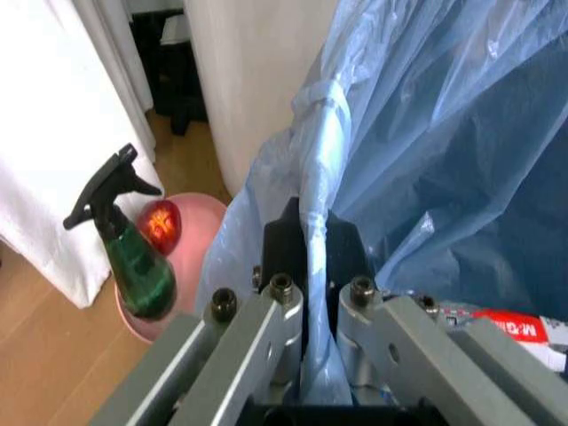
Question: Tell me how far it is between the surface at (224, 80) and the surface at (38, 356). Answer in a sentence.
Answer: The segment joining the surface at (224, 80) and the surface at (38, 356) has a length of 419 mm.

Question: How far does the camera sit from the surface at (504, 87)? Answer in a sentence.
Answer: The surface at (504, 87) has a depth from the camera of 183 mm.

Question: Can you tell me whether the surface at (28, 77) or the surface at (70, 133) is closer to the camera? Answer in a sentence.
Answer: For the surface at (28, 77) versus the surface at (70, 133), closer to the camera is the surface at (28, 77).

